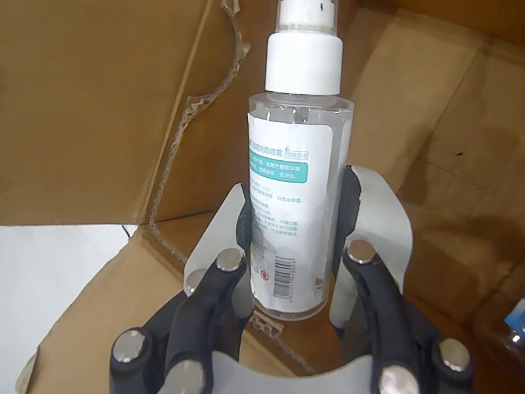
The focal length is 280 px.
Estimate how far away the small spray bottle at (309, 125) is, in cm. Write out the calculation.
Actual size ≈ 3.5 cm
Edges: (248, 119), (350, 130)
Apparent size = sqrt((350 - 248)^2 + (130 - 119)^2) = 103 px
Depth = focal length * actual size / apparent size = 280 * 3.5 / 103 = 9.5 cm
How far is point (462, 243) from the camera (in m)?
0.234
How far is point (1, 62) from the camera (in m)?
0.095
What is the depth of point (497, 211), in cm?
22.2
